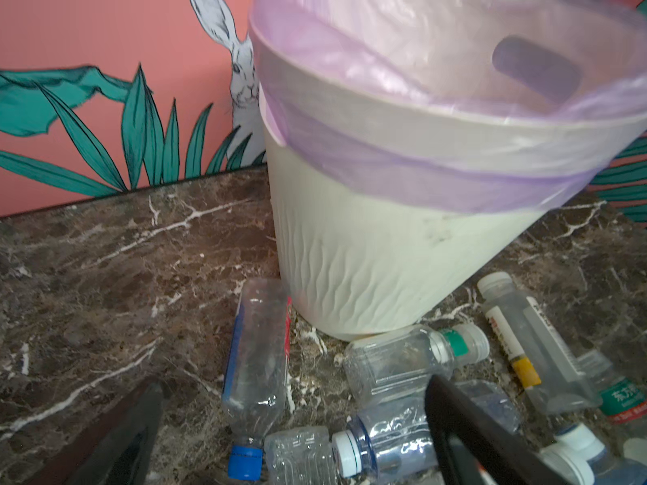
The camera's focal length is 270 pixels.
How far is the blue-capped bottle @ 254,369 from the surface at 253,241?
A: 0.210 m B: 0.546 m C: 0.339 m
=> A: 0.210 m
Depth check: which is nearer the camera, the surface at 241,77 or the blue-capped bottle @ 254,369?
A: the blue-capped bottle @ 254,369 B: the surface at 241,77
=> A: the blue-capped bottle @ 254,369
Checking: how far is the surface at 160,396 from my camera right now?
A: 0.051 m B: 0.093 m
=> B: 0.093 m
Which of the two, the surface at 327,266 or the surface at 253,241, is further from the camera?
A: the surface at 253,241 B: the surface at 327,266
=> A: the surface at 253,241
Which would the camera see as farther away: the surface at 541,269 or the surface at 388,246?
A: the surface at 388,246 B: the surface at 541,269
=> B: the surface at 541,269
